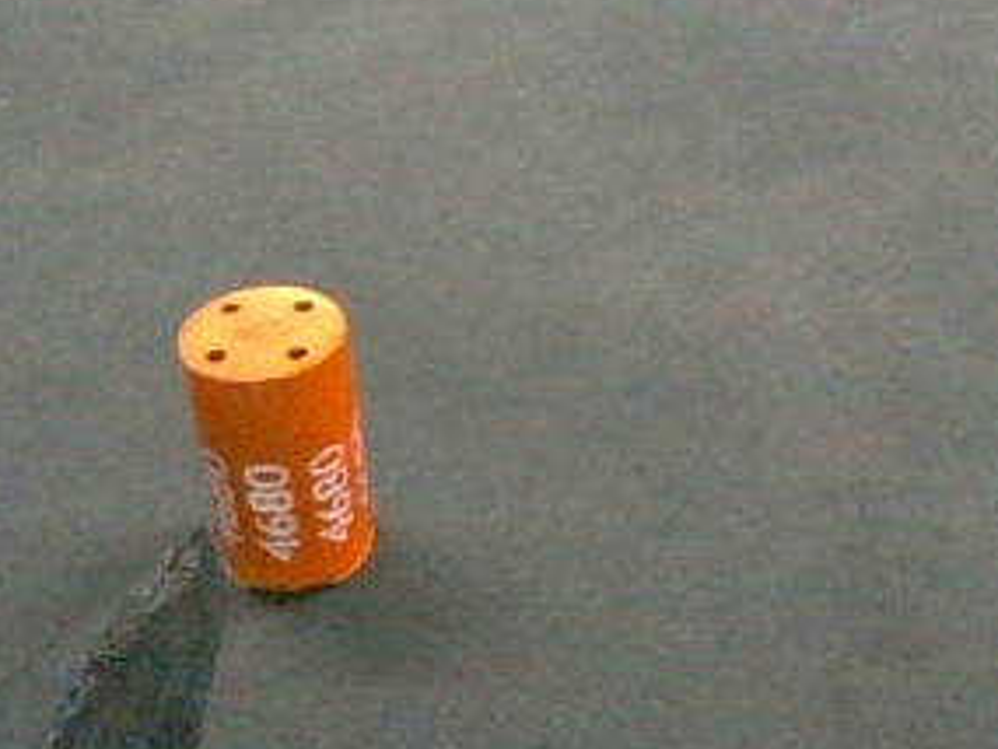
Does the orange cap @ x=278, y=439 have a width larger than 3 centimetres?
yes
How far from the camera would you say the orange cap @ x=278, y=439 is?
I'd estimate 14.7 inches.
